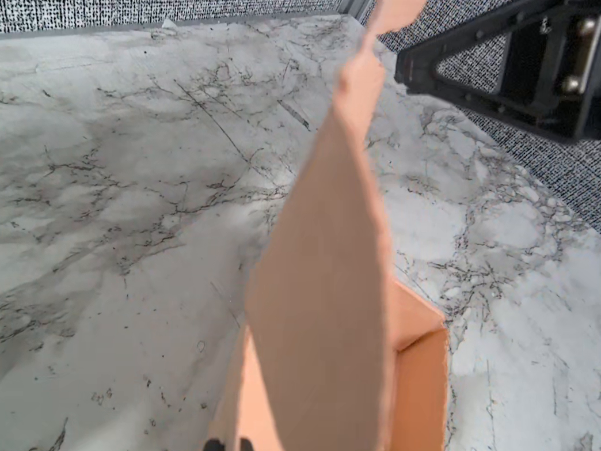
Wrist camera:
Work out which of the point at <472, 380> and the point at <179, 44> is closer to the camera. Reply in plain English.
the point at <472, 380>
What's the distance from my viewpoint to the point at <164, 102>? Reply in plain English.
Roughly 0.322 m.
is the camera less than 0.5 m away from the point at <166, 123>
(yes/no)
Yes.
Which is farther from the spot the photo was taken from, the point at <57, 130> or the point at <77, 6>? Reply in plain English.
the point at <77, 6>
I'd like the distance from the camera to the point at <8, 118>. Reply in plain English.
It's roughly 0.235 m from the lens.
